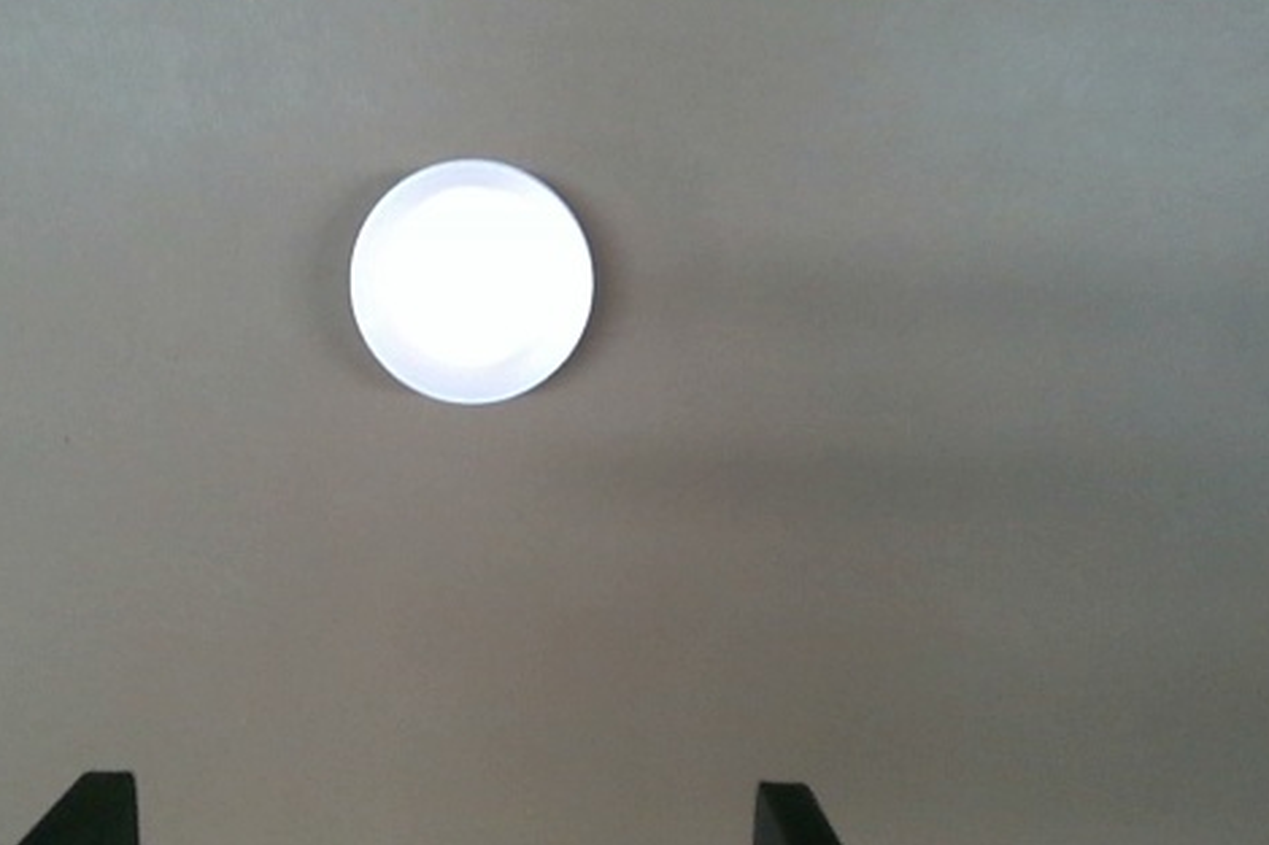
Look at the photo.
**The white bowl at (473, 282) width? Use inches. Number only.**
5

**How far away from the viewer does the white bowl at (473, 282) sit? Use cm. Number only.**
56

